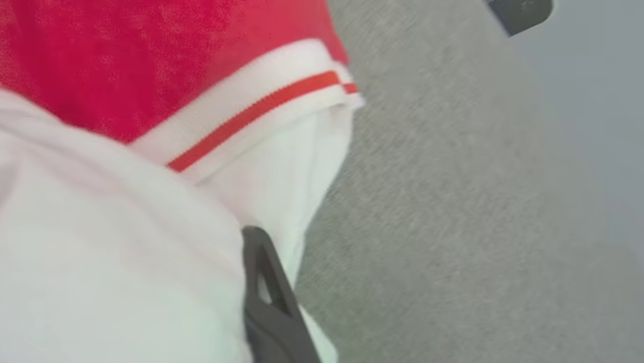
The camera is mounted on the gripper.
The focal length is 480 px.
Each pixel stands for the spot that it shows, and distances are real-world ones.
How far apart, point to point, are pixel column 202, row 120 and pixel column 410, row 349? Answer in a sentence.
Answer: Pixel column 202, row 120 and pixel column 410, row 349 are 4.9 inches apart.
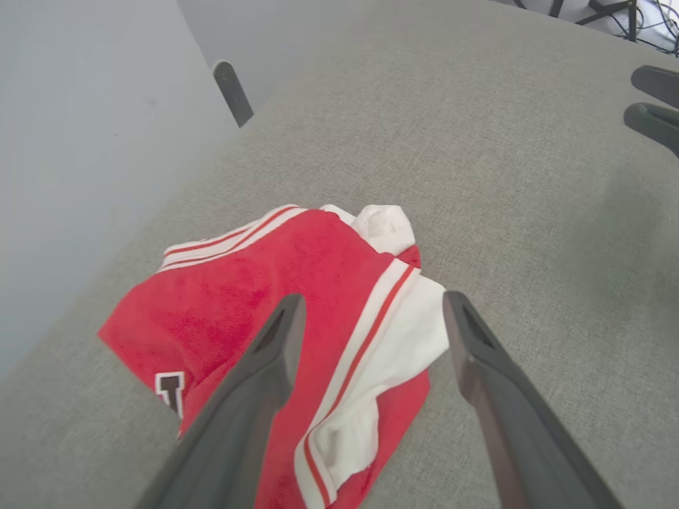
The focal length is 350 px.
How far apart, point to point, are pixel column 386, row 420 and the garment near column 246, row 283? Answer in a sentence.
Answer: Pixel column 386, row 420 and the garment near column 246, row 283 are 4.4 inches apart.
